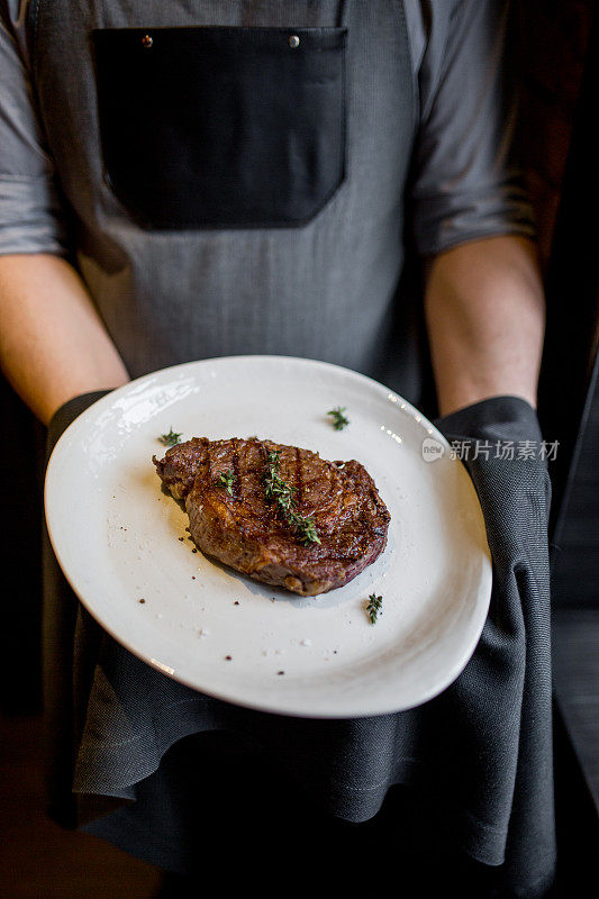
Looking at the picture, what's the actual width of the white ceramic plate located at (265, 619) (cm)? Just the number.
28
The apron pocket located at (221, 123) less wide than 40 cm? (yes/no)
Yes
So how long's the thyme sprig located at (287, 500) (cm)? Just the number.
6
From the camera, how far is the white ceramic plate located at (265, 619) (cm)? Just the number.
56
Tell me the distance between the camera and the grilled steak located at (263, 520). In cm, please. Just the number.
60
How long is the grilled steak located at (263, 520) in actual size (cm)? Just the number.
15
